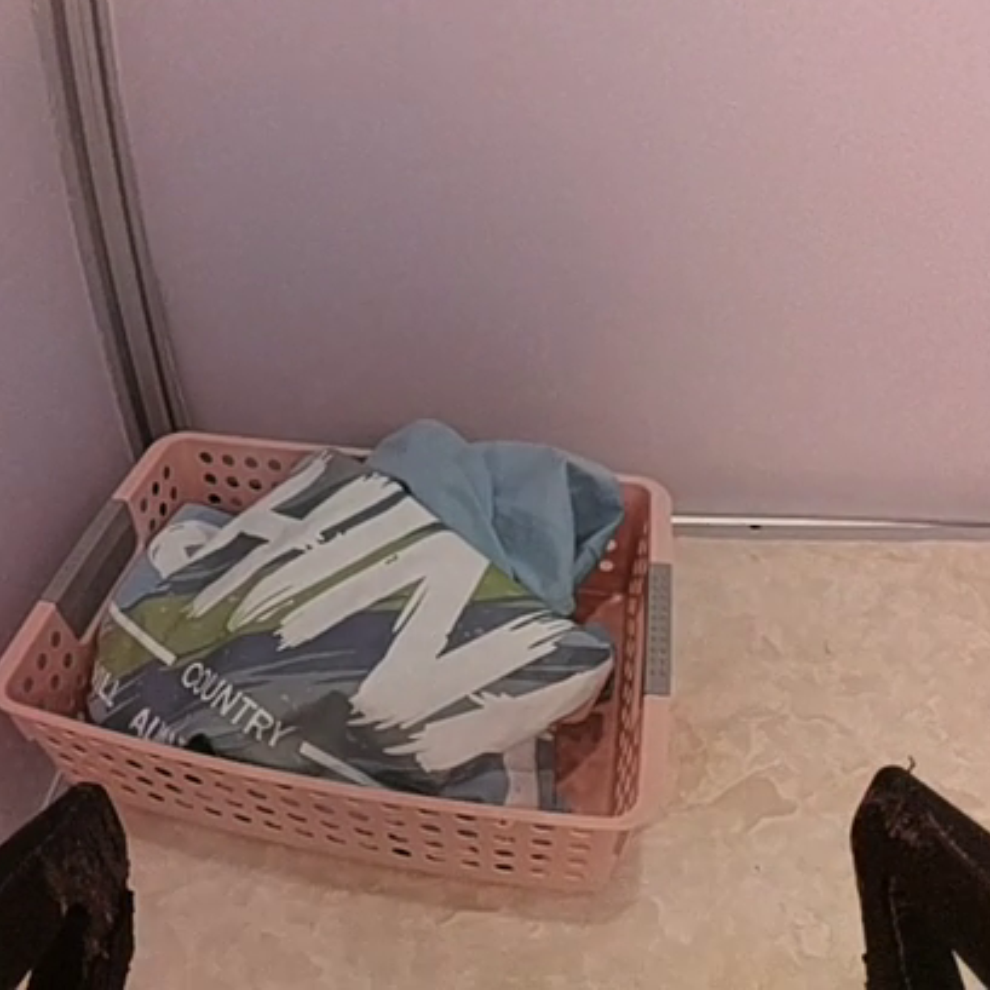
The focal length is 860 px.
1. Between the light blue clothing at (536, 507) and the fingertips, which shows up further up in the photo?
the light blue clothing at (536, 507)
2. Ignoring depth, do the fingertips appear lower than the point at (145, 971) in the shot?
no
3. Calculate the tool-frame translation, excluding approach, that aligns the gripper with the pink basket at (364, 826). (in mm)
left by 46 millimeters; down by 206 millimeters
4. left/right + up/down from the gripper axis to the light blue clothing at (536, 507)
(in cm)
right by 3.0 centimeters; down by 14.3 centimeters
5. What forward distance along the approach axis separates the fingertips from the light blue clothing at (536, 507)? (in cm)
29.9 centimeters
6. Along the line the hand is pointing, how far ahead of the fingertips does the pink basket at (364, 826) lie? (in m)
0.151 meters
